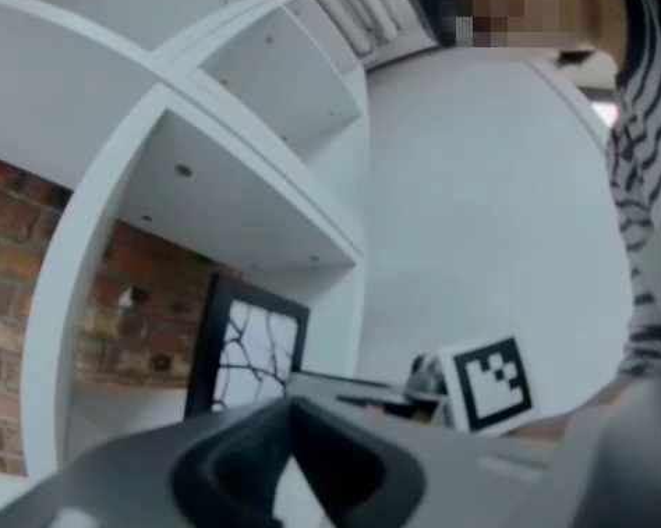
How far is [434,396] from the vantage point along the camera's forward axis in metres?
0.123

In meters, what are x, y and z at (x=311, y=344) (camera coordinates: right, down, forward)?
(-0.023, 0.109, 0.271)

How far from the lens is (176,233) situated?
0.787 feet

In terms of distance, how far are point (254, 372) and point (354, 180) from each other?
322mm

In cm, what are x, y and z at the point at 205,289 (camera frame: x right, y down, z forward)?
(-25.6, 4.7, 38.2)

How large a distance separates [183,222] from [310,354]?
23.6 cm

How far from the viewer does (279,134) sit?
0.455 metres

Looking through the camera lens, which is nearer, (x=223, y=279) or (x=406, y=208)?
(x=223, y=279)

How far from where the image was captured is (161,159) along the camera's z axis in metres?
0.121

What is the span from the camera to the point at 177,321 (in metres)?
0.321

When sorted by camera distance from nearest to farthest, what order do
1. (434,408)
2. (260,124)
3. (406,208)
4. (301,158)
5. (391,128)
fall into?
1. (434,408)
2. (260,124)
3. (301,158)
4. (406,208)
5. (391,128)

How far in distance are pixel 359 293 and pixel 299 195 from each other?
15.2cm

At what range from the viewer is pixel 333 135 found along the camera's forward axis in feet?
1.403

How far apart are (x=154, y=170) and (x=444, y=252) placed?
25.64 inches

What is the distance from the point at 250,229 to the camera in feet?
0.731

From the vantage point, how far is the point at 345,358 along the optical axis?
0.791 ft

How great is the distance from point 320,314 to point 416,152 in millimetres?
770

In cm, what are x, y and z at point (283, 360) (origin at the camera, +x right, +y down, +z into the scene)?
(-4.0, 8.6, 17.2)

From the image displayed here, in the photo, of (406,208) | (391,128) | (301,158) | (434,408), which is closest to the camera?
(434,408)

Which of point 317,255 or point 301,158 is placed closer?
point 317,255

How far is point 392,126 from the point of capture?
0.878 metres

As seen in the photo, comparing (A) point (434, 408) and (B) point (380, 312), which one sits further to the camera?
(B) point (380, 312)

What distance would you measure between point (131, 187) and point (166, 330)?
276 mm
